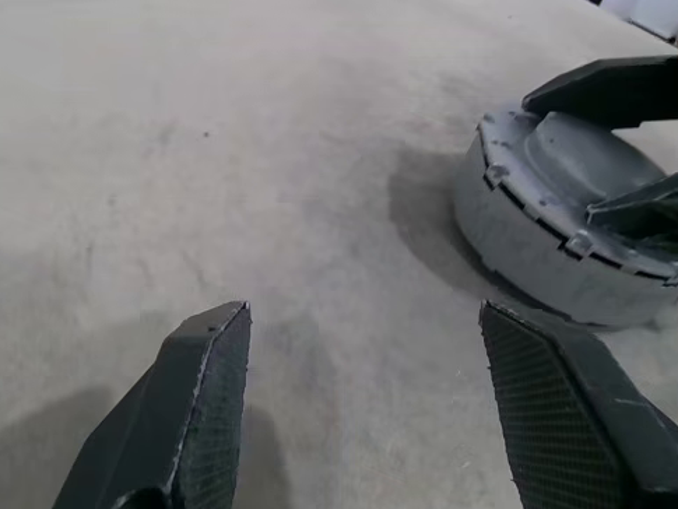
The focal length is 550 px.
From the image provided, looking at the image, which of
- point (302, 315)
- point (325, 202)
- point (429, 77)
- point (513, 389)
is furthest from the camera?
point (429, 77)

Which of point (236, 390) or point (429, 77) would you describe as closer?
point (236, 390)

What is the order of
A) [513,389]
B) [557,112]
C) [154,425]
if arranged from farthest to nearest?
[557,112] > [513,389] > [154,425]

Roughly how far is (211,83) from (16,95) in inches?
2.52

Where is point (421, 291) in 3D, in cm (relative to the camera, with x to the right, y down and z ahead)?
(2.3, 1.1, 15.4)

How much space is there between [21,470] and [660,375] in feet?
0.548

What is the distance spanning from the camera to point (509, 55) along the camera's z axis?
31.6 cm

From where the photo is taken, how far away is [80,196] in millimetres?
138

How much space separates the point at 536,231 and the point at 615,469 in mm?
107

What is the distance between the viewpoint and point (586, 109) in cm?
21.8

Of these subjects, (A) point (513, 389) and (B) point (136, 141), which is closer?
(A) point (513, 389)

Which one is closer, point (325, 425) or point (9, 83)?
point (325, 425)

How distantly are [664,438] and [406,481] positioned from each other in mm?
60

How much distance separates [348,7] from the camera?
0.289 m

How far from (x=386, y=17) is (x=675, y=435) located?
27.6 centimetres

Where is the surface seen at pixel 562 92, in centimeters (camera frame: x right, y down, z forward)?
(8.4, -6.1, 21.0)

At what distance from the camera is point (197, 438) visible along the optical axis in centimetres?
7.0

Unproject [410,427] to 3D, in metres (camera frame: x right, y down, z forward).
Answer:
(0.016, 0.039, 0.121)

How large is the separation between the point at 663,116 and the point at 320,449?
20.3 centimetres

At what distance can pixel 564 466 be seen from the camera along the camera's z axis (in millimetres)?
72

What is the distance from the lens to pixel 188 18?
0.735ft

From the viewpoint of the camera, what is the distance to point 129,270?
0.414ft

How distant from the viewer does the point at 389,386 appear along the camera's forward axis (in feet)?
0.418
